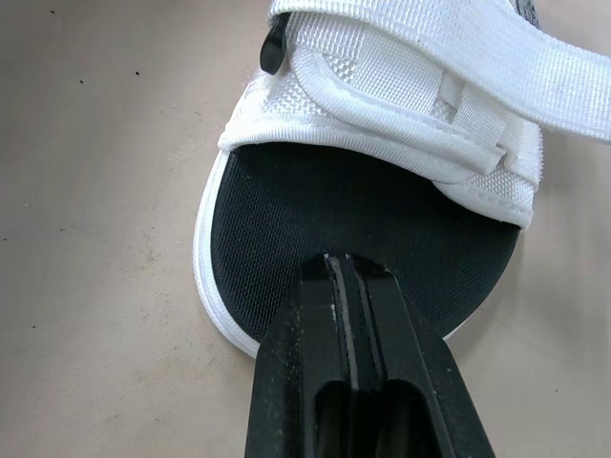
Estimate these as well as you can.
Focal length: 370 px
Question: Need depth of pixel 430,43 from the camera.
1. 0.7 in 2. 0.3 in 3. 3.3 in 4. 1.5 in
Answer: 3. 3.3 in

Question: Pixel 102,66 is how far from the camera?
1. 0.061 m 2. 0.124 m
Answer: 2. 0.124 m

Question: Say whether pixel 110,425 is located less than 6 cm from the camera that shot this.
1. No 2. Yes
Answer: 1. No

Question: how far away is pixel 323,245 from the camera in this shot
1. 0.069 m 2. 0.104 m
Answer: 2. 0.104 m

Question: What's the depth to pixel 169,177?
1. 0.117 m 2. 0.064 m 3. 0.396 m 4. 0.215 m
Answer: 1. 0.117 m

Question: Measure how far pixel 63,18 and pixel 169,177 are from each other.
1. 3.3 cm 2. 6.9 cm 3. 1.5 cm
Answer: 2. 6.9 cm

